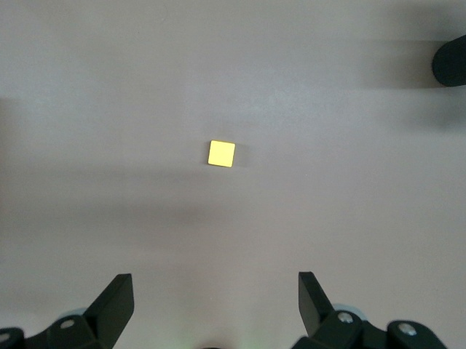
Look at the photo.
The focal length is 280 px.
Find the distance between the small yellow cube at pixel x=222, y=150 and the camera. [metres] It's about 0.584 metres away.
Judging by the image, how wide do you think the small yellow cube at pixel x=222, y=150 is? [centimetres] Probably around 4.8 centimetres.
